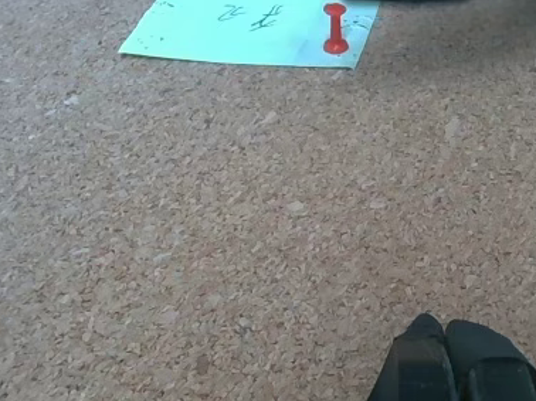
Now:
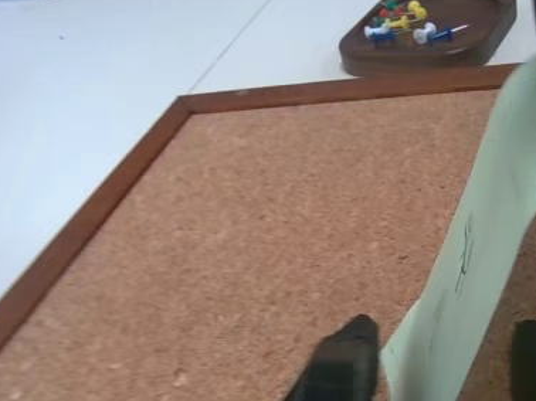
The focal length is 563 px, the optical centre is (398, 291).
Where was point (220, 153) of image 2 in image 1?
out of view
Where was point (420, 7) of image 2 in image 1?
out of view
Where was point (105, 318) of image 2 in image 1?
[12, 39]
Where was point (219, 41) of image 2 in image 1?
out of view
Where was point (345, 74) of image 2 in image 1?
out of view
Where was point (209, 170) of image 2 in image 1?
out of view
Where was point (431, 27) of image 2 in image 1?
out of view
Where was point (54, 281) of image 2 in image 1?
out of view
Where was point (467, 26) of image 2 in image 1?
out of view
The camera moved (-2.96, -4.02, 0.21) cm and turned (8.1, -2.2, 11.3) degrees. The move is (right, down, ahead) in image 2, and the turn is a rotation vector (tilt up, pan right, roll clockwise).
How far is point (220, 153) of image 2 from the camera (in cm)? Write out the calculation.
Match in image 1: out of view, so can't triangulate
Depth ≈ 25.5 cm
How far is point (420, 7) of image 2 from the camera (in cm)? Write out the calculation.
Match in image 1: out of view, so can't triangulate
Depth ≈ 32.4 cm
